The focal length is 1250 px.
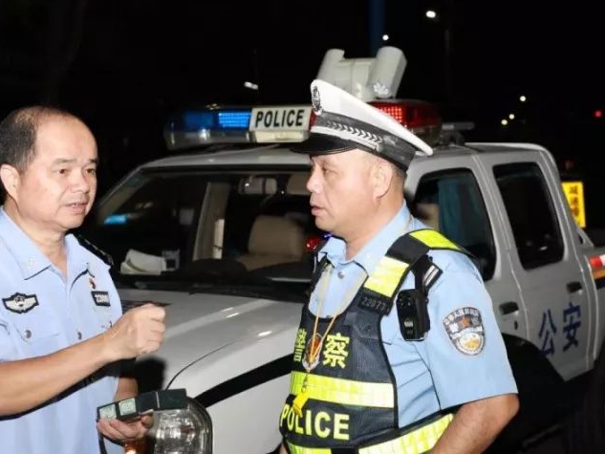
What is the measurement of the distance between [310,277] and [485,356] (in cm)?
229

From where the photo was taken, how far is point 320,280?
307 cm

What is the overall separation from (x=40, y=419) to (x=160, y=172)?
3010 millimetres

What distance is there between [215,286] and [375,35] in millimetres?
13363

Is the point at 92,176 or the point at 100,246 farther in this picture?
the point at 100,246

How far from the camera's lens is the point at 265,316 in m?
4.42

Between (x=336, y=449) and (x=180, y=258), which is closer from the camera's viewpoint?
(x=336, y=449)

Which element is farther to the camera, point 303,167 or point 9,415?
point 303,167

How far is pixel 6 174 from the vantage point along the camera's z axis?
2862mm

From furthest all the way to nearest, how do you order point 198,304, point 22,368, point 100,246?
point 100,246
point 198,304
point 22,368

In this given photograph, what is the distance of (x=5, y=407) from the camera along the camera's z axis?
266 centimetres

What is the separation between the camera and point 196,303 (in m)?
4.62

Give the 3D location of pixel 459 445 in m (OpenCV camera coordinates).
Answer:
(0.34, 0.48, 2.72)

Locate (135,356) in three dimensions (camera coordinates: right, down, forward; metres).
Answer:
(-0.35, 0.27, 2.62)

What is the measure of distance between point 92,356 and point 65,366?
0.21 ft

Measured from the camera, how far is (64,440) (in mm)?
2838

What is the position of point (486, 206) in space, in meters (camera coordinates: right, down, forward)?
(0.82, -0.09, 5.51)

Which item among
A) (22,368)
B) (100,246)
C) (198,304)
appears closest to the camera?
(22,368)

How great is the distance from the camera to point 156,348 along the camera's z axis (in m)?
2.61

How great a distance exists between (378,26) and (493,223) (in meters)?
13.0

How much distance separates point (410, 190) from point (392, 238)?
2.02m

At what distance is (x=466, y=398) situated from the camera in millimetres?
2722

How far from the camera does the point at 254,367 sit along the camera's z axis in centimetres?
400
